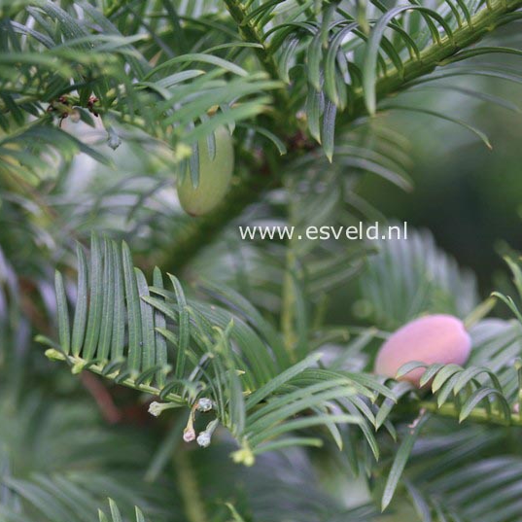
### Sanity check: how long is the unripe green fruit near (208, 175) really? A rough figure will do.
1 inch

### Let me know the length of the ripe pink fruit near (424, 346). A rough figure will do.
1 inch

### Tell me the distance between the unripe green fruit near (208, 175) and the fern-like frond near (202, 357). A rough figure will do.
2 inches

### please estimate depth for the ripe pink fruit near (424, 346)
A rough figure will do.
11 inches

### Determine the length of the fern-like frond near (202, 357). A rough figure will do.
3 inches

